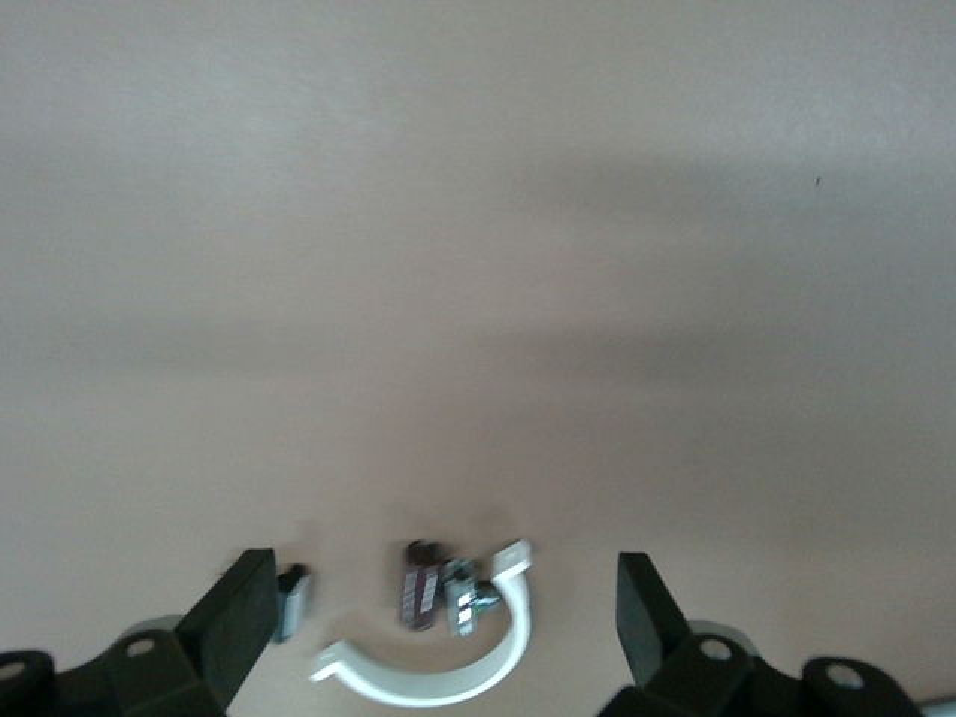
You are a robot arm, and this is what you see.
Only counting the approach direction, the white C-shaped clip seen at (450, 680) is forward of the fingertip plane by 11.2in.
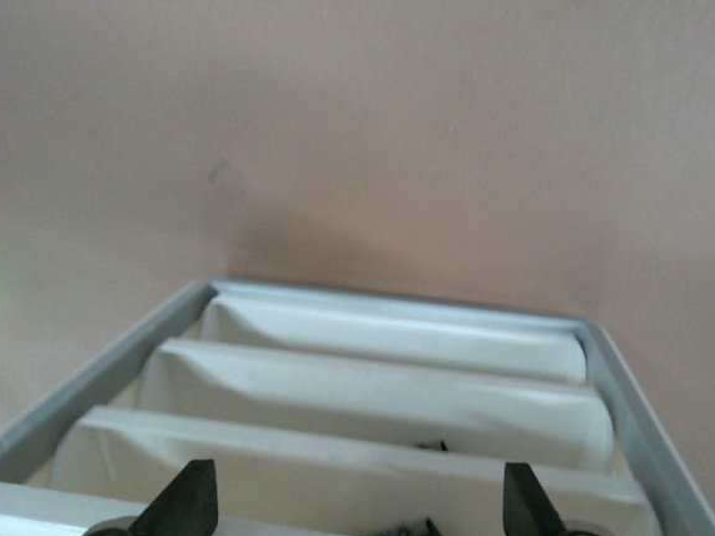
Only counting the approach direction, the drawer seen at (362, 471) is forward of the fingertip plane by 1.8in.
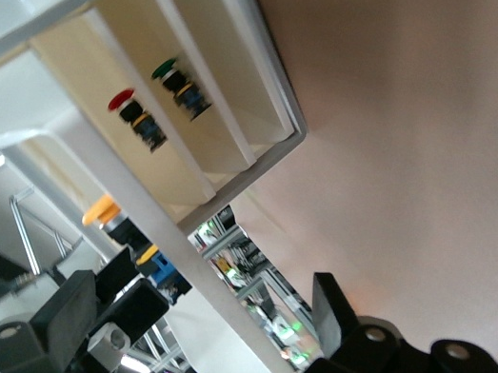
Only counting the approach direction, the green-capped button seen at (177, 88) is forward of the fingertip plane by 12.2in.
